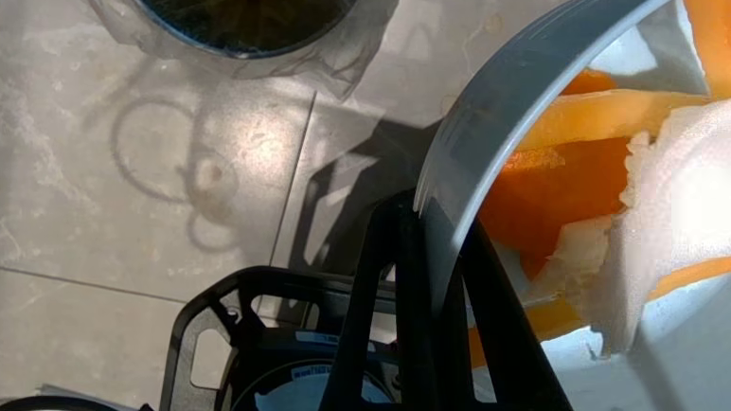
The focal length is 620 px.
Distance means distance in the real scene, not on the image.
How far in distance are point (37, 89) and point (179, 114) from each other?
0.161 metres

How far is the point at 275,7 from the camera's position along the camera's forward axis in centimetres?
52.7

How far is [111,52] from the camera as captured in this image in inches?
28.53

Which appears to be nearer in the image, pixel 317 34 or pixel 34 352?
pixel 317 34

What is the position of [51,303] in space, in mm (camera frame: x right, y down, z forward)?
(-427, 134, 832)

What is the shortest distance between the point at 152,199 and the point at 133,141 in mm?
78

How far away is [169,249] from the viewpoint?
82.4 cm

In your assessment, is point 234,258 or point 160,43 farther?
point 234,258

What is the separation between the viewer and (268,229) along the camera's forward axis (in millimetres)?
833

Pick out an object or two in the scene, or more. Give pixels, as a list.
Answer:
- scraps (643, 189)

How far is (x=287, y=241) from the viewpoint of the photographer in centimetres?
84.4

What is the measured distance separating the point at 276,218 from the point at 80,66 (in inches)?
11.63

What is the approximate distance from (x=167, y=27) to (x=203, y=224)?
0.413 metres

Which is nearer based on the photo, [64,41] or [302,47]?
[302,47]

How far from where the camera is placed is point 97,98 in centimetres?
74.0

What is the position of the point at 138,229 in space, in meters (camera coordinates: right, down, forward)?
(-0.297, 0.032, 0.808)

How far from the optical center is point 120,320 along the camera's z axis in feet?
2.806

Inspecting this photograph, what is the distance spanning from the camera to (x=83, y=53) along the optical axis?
0.719 meters
